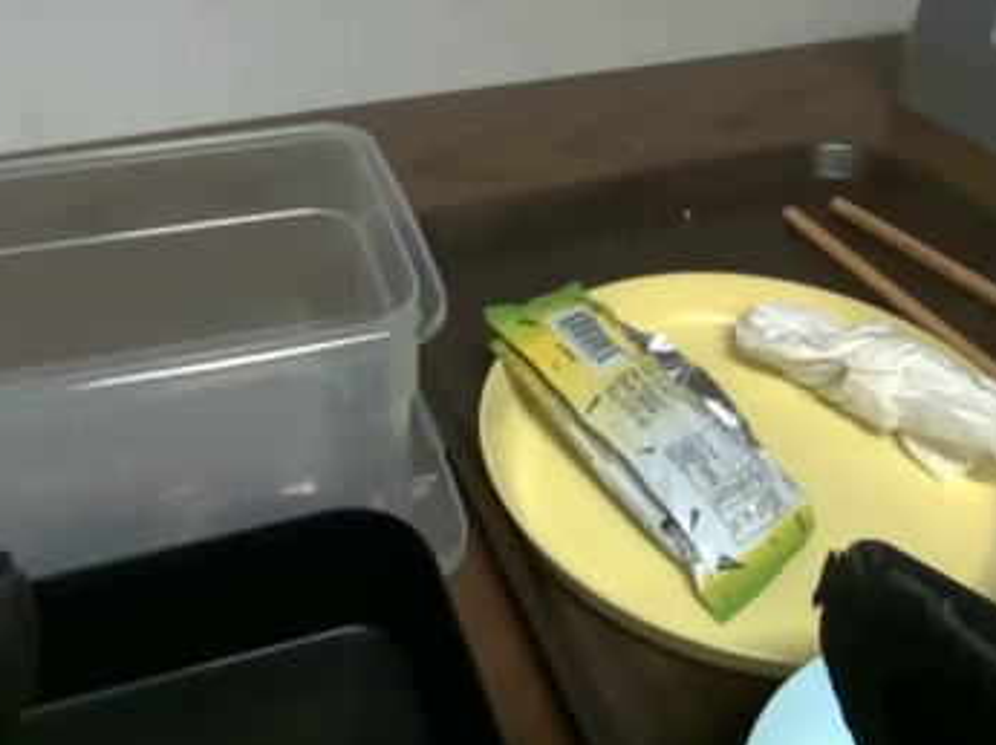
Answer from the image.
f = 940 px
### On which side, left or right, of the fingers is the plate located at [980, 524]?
Right.

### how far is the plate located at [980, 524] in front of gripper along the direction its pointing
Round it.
About 16 cm.

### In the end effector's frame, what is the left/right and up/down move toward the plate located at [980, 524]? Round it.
18 cm to the right and 13 cm down.

